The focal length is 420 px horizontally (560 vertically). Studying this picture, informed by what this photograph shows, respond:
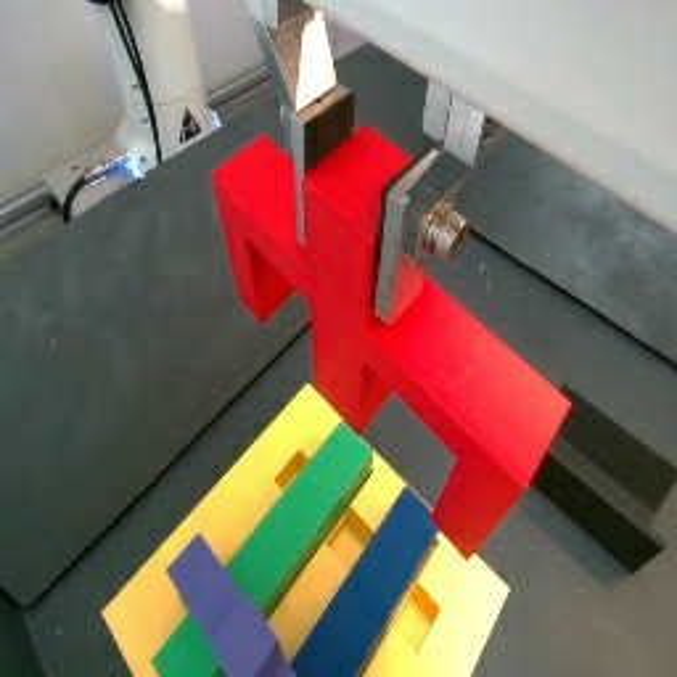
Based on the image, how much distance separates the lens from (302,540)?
0.322 metres

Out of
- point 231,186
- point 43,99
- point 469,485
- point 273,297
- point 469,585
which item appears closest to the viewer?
point 469,485

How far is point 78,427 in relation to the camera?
0.391 meters

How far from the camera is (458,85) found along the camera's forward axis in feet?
0.244

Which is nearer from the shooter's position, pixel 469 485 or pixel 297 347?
pixel 469 485

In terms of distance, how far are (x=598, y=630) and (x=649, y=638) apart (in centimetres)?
4.2

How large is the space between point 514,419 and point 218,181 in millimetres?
141

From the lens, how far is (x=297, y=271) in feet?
0.548

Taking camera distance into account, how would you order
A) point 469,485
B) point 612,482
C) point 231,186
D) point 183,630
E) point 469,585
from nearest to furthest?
point 469,485 < point 231,186 < point 183,630 < point 469,585 < point 612,482

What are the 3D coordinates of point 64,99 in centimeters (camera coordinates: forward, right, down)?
(70.5, -45.7, -31.3)

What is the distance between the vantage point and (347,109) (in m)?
0.137

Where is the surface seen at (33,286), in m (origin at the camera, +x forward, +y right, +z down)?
(0.374, -0.271, -0.037)

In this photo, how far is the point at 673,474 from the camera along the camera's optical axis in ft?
1.318

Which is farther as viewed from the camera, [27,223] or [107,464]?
[27,223]

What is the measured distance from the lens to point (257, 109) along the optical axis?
1.628 feet

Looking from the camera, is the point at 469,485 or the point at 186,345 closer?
the point at 469,485

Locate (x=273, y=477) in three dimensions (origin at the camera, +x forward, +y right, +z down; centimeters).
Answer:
(37.9, -5.2, 9.3)

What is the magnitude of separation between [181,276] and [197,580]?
0.812 ft

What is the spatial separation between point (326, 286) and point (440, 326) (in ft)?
0.140

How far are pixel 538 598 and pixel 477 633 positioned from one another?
0.333 ft

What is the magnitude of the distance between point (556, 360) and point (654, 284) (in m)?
0.146

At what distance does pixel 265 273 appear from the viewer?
0.217 metres

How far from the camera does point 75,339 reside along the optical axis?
392 millimetres
